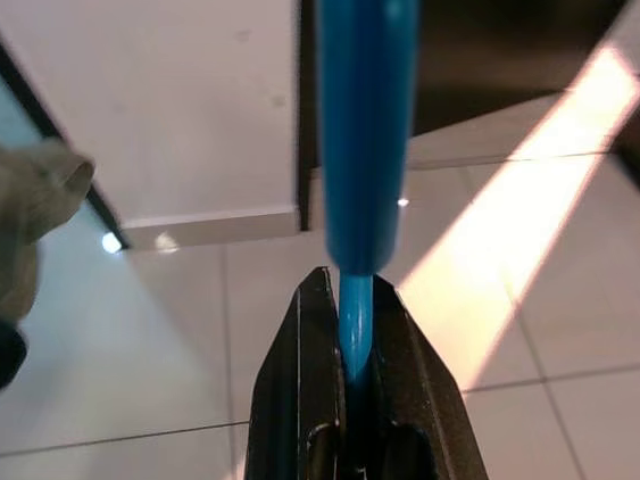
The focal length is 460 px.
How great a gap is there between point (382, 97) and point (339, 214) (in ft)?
0.061

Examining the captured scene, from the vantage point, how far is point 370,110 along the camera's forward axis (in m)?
0.061

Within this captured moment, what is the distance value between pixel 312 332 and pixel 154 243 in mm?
869

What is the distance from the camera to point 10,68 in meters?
0.524

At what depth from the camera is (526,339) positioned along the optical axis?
866mm

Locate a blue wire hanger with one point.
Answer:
[366, 125]

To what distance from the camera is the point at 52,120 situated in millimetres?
593

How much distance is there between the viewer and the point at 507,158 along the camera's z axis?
1.074 m

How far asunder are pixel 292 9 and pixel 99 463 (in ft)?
2.508

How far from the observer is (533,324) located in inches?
34.57

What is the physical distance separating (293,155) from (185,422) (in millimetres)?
489

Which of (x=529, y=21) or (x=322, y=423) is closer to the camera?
(x=322, y=423)

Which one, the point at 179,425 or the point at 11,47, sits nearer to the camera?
the point at 11,47

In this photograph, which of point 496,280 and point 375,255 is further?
point 496,280

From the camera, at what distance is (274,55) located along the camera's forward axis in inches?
22.19

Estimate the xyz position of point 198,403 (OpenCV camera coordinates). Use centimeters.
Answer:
(-21.1, 28.2, 80.7)

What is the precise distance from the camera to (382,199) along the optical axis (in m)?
0.069

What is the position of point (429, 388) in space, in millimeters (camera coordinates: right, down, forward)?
(16, 22, 70)
